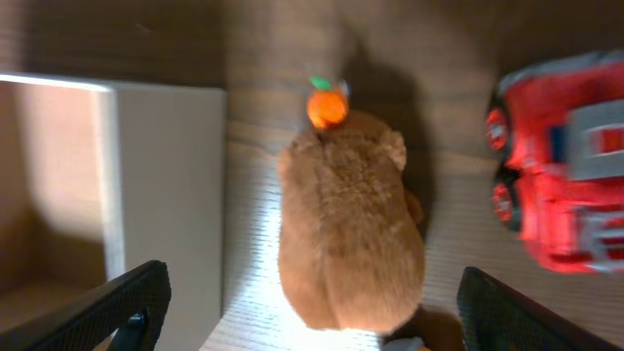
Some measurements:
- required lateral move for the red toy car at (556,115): Right
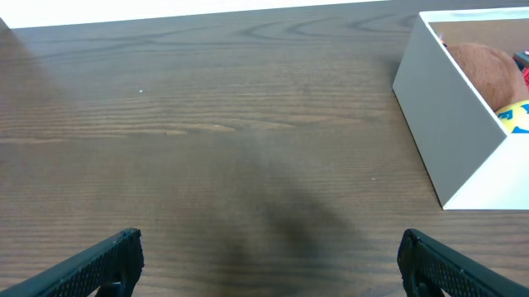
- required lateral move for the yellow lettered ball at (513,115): Right
